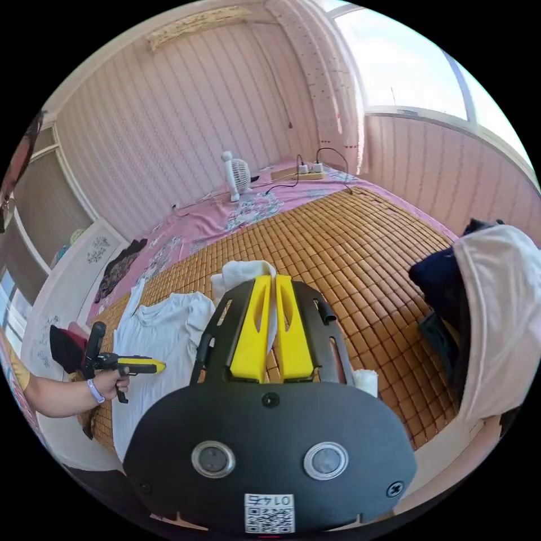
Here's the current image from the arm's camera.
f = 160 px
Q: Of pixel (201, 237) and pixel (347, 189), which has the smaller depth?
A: pixel (347, 189)
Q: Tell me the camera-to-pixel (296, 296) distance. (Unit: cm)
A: 9.3 centimeters
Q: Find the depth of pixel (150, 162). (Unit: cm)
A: 97.0 centimeters
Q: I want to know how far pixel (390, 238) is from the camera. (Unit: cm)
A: 36.1 centimeters
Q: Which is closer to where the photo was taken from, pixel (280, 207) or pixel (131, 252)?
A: pixel (280, 207)
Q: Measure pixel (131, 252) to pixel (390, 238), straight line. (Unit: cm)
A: 164.2 centimeters
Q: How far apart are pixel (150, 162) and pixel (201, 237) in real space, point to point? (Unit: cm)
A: 118.3 centimeters
